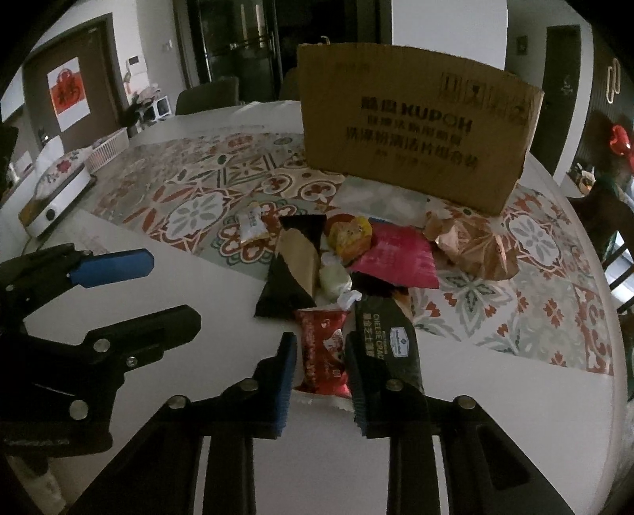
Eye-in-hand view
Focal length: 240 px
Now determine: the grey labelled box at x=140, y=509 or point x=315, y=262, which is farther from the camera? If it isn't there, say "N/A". N/A
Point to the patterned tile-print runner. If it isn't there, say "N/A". x=190, y=206
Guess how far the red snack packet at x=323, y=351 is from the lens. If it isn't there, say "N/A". Approx. 11.9 centimetres.
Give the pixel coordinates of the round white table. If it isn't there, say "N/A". x=495, y=396
